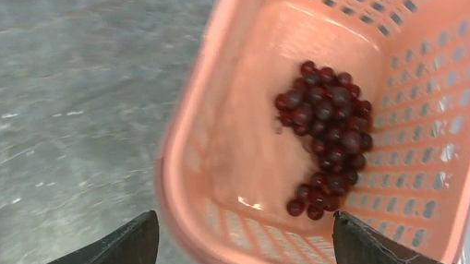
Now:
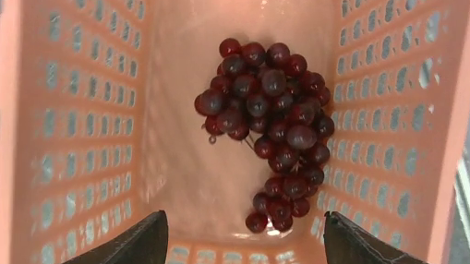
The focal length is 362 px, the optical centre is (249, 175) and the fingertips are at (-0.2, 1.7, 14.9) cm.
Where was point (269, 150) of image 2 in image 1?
[323, 148]
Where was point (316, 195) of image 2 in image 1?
[345, 196]
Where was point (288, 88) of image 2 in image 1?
[348, 104]
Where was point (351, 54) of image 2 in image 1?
[396, 92]
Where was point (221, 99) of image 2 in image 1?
[301, 98]
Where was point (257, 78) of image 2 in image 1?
[327, 92]
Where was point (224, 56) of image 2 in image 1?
[303, 72]
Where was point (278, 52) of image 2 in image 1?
[344, 78]
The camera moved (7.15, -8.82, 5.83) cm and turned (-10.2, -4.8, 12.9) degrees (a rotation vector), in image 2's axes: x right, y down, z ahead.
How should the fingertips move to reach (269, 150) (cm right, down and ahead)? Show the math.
Match in image 1: (323, 148)
Lens distortion: small
With the camera's turn undone = (323, 148) rotated by (10.2, 4.8, -12.9) degrees = (342, 60)
Disparity in y = 60 - 150 = -90 px
Pixels from centre = 60 - 175 = -115 px
Depth = (focal length * move down - pixels from centre * move ahead) / disparity = (362 * (-8.82) - (-115) * 5.83) / (-90) = (-3192.84 - (-670.45)) / (-90) = -2522.39 / (-90) = 28.0 cm
Right of the camera = (x - centre x) * depth / focal length = (269 - 249) * 28.0 / 362 = 1.5 cm
Down from the camera = (y - centre y) * depth / focal length = (150 - 175) * 28.0 / 362 = -1.9 cm
Offset = (right, down, depth) - fingertips = (1.5, -1.9, 28.0) - (-0.2, 1.7, 14.9) = (1.7, -3.6, 13.1) cm
Between the fingers? no
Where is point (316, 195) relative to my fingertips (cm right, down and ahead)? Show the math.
Match in image 1: (345, 196)
Lens distortion: small
With the camera's turn undone = (345, 196) rotated by (10.2, 4.8, -12.9) degrees = (374, 105)
Disparity in y = 105 - 195 = -90 px
Pixels from centre = 105 - 175 = -70 px
Depth = (focal length * move down - pixels from centre * move ahead) / disparity = (362 * (-8.82) - (-70) * 5.83) / (-90) = (-3192.84 - (-408.1)) / (-90) = -2784.74 / (-90) = 30.9 cm
Right of the camera = (x - centre x) * depth / focal length = (316 - 249) * 30.9 / 362 = 5.7 cm
Down from the camera = (y - centre y) * depth / focal length = (195 - 175) * 30.9 / 362 = 1.7 cm
Offset = (right, down, depth) - fingertips = (5.7, 1.7, 30.9) - (-0.2, 1.7, 14.9) = (5.9, 0.0, 16.0) cm
Between the fingers? no
